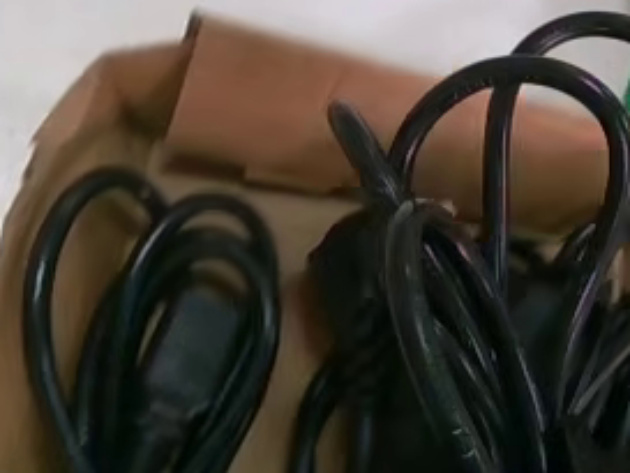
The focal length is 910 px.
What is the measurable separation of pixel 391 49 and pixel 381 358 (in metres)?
0.12

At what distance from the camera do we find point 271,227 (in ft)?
1.01

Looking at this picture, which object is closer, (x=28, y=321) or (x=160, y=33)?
(x=28, y=321)

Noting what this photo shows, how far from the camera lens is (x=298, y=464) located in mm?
286

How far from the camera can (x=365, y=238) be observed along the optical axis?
27.9 centimetres

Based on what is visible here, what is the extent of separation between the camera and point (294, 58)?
10.36 inches

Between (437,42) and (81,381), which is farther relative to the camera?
(437,42)

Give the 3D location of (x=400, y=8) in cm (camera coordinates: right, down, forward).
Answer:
(3.3, -8.9, 34.7)

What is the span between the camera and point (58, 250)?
10.08 inches

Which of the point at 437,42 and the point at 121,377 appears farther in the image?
the point at 437,42

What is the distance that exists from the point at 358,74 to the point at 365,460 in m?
0.12

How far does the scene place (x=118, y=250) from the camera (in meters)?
0.29

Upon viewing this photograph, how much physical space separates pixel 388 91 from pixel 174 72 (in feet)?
0.21

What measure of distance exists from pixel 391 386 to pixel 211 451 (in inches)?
2.13

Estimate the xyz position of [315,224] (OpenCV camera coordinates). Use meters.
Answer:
(0.001, -0.004, 0.312)

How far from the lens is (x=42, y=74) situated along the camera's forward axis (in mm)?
309

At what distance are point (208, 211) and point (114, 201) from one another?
1.10 inches

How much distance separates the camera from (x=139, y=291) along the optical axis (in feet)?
0.91

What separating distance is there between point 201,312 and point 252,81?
0.234 ft

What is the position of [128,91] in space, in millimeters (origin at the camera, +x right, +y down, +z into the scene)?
(-55, -43, 275)

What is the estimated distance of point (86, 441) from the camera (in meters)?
0.26
